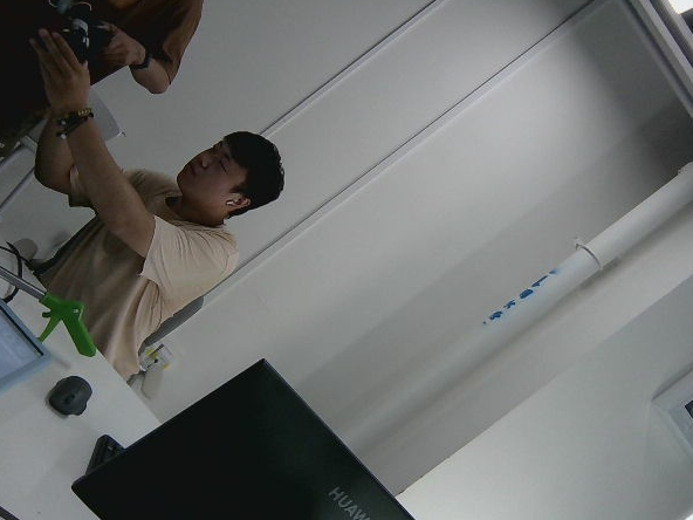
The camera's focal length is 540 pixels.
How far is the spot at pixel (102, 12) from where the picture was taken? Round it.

Approximately 1.5 m

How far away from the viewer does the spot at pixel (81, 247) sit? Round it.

Approximately 1.5 m

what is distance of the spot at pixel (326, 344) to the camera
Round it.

Approximately 2.6 m

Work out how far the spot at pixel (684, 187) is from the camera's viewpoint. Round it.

Approximately 2.2 m

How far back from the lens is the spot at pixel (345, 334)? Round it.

Approximately 2.6 m

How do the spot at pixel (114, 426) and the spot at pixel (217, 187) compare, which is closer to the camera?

The spot at pixel (114, 426)

